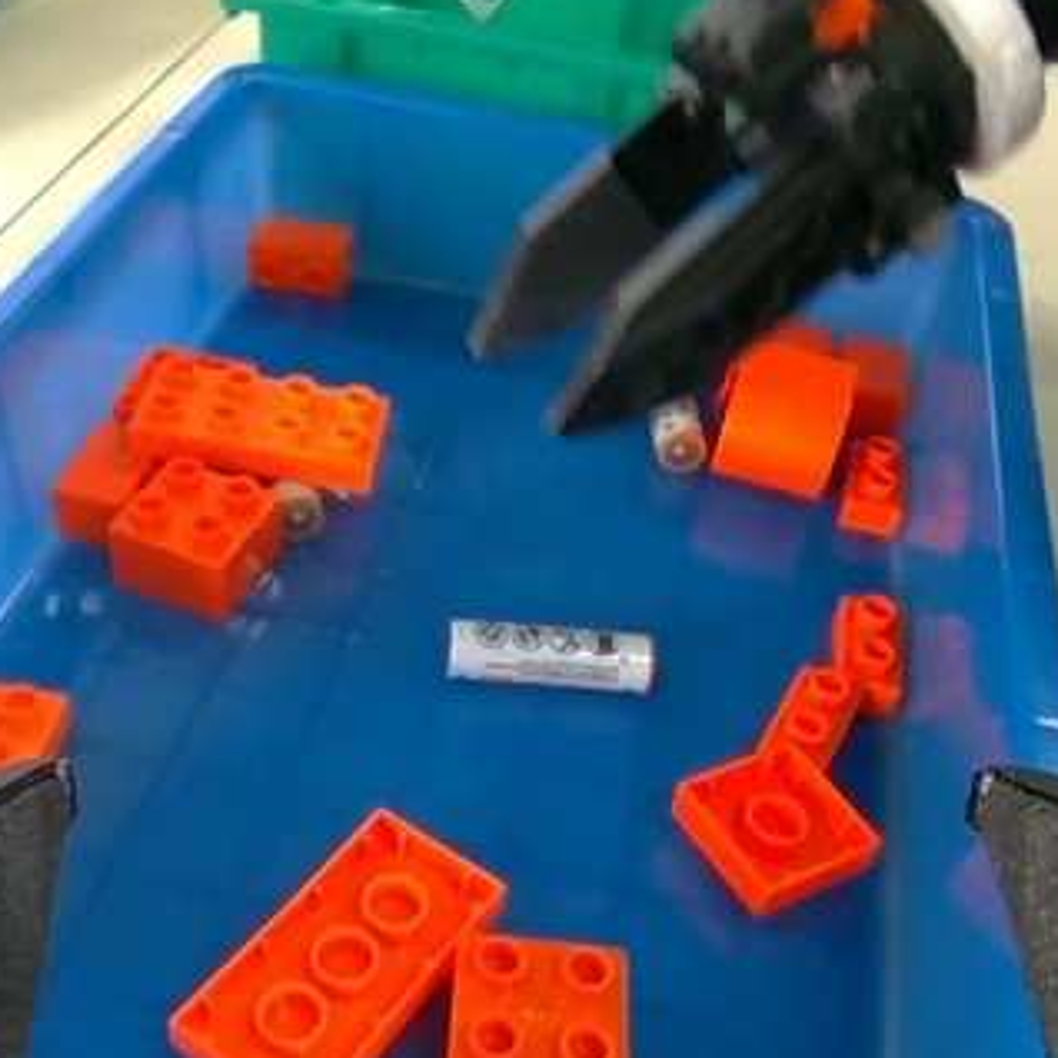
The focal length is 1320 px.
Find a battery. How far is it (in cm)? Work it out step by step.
Position in the image: (547, 653)
Endpoints: (451, 648), (653, 665)
Size in the image = √((653 − 451)² + (665 − 648)²) = 203 px
Real size ≈ 4.5 cm
Distance = focal length × real size ÷ size in the image = 1320 × 4.5 ÷ 203 = 29.3 cm
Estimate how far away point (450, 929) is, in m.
0.242
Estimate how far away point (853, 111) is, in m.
0.252
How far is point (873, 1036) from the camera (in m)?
0.243
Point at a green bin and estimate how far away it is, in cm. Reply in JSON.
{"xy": [374, 34], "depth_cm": 39.6}
